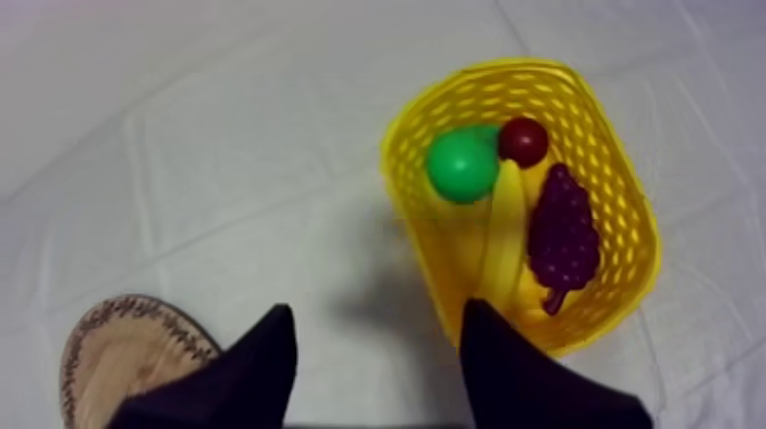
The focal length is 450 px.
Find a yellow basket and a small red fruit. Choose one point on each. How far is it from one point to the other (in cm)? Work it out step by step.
Yellow basket: pixel (504, 88), depth ≈ 36.0 cm
Small red fruit: pixel (522, 139), depth ≈ 37.2 cm
Offset across the image ≈ 4.6 cm
Depth offset = 37.2 - 36.0 = 1.2 cm
Straight-line distance = √(offset across the image² + depth offset²) = √(4.6² + 1.2²) = 4.8 cm
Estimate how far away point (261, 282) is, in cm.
42.6
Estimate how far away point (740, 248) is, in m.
0.367
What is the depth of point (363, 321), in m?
0.407
